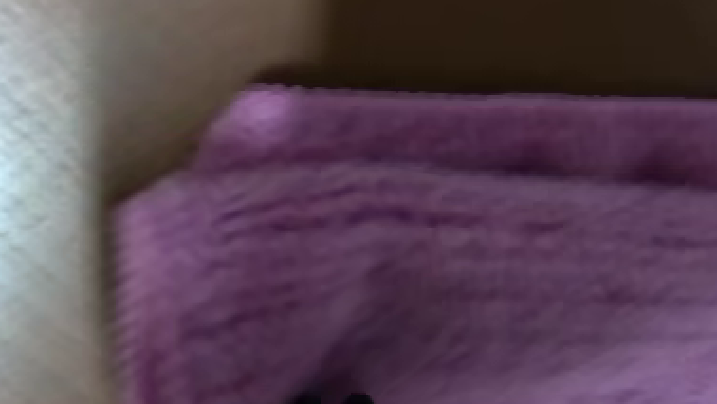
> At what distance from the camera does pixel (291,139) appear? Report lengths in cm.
about 9.4 cm
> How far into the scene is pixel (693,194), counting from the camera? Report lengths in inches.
about 4.8 in
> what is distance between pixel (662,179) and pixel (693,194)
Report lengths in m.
about 0.008 m
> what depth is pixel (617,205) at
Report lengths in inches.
about 4.6 in
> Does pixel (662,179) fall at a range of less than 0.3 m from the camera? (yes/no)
yes
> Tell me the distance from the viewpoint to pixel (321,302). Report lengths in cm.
about 9.9 cm
